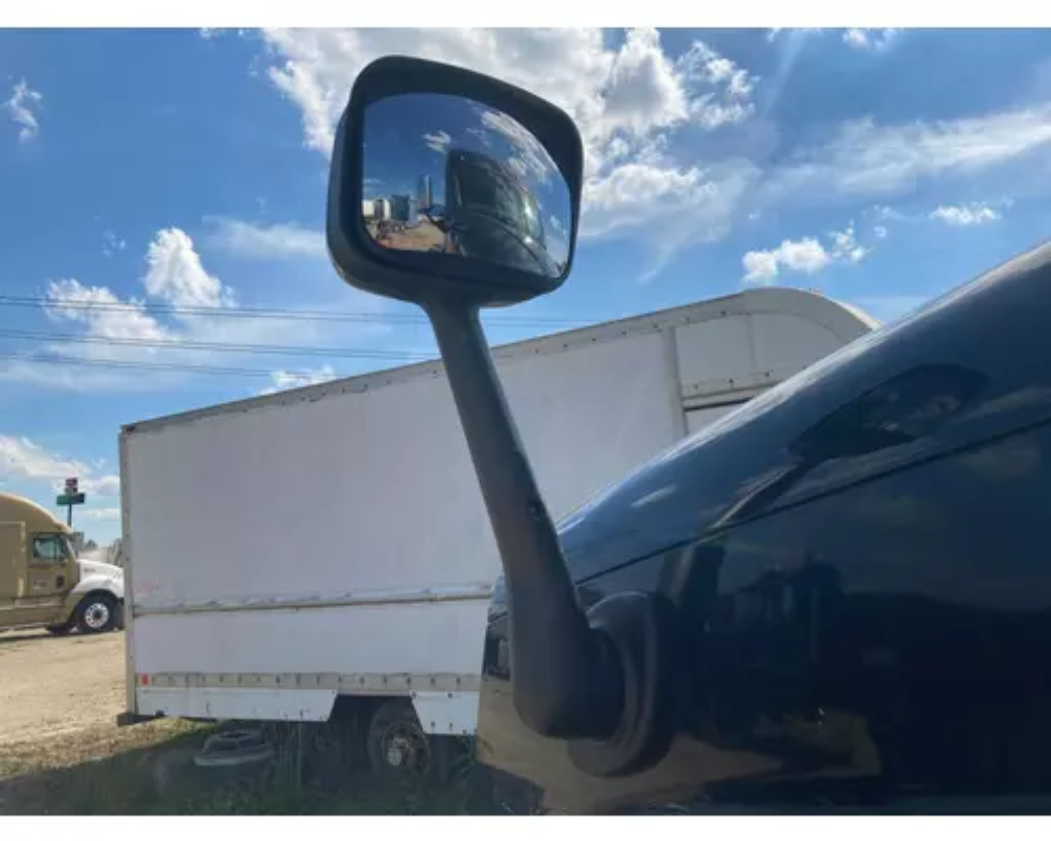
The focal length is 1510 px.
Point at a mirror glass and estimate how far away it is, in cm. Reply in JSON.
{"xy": [463, 183], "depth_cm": 167.2}
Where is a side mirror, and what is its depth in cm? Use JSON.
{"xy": [459, 253], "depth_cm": 163.5}
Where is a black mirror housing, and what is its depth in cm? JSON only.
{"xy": [442, 259], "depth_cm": 163.0}
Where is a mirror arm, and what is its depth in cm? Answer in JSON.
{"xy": [530, 556], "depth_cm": 163.9}
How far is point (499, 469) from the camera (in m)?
1.649
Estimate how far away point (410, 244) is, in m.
1.629
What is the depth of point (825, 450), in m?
1.685
